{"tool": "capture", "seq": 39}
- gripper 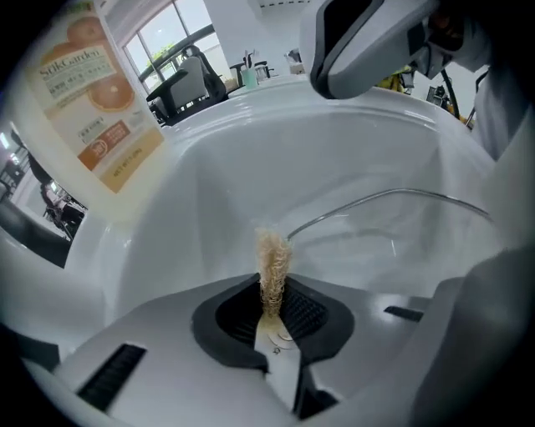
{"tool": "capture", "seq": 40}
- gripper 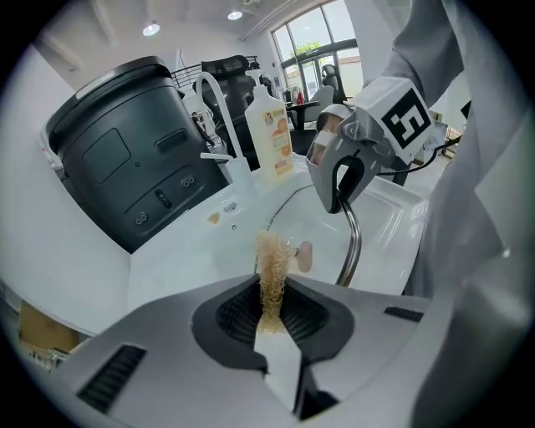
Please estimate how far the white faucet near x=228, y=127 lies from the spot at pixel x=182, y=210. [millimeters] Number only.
387
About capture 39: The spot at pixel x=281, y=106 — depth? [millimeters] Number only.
111
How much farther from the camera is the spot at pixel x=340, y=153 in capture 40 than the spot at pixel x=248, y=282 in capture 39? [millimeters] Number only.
51
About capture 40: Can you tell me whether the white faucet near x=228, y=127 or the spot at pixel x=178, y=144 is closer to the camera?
white faucet near x=228, y=127
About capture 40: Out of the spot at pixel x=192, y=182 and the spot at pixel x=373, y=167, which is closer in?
spot at pixel x=373, y=167
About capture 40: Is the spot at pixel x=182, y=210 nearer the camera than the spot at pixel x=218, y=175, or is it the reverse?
spot at pixel x=182, y=210
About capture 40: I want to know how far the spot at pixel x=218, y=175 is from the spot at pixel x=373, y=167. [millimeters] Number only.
579
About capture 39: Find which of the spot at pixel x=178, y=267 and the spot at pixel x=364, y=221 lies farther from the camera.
spot at pixel x=364, y=221
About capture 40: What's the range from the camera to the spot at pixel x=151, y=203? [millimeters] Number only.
365
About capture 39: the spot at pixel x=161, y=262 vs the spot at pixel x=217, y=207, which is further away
spot at pixel x=217, y=207
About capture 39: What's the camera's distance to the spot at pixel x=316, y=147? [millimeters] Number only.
125
